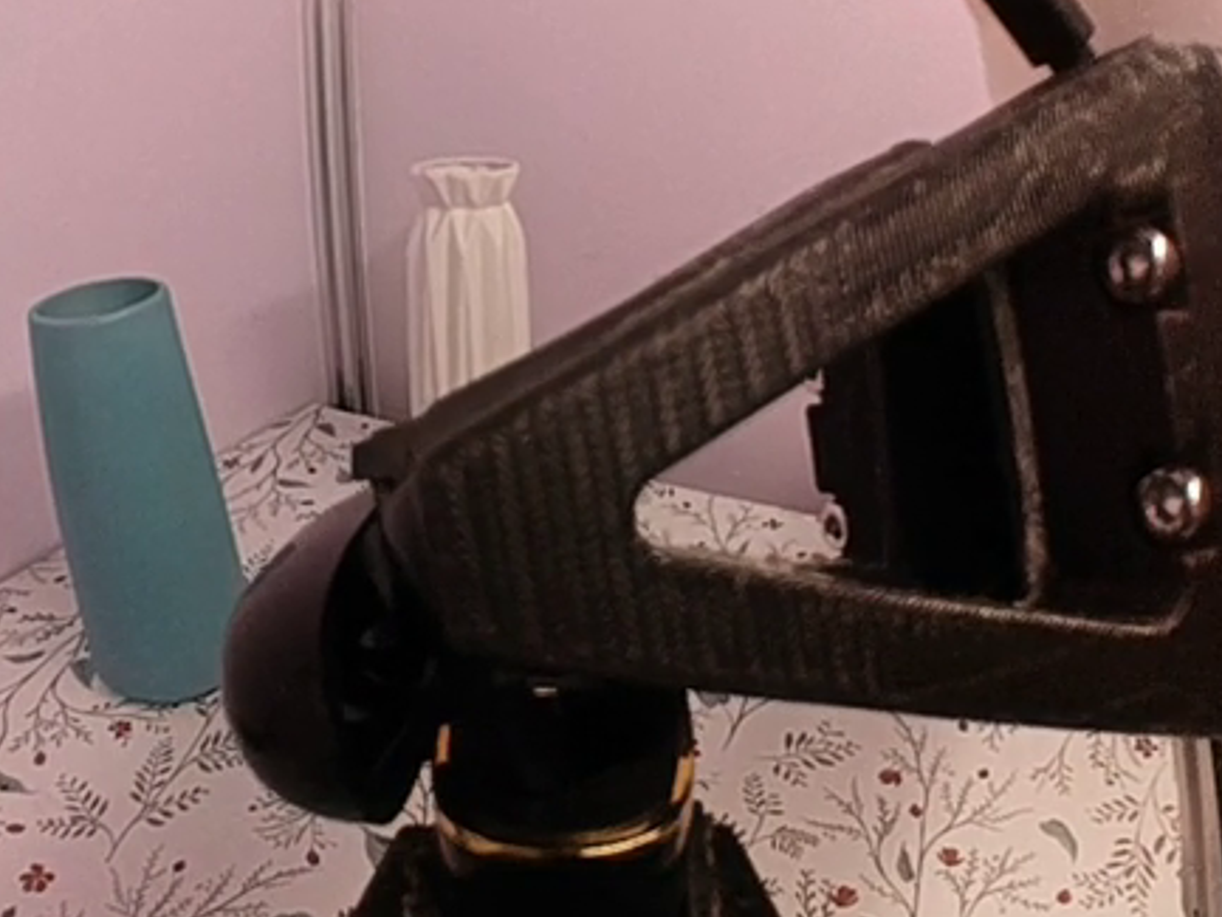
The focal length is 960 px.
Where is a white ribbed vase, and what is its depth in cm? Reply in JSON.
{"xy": [464, 280], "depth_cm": 59.4}
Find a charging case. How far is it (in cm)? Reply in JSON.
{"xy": [565, 845], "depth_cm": 6.9}
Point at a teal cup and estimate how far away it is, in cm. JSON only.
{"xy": [134, 492], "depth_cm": 42.8}
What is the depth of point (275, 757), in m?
0.070
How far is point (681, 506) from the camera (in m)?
0.678
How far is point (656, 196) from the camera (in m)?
0.697
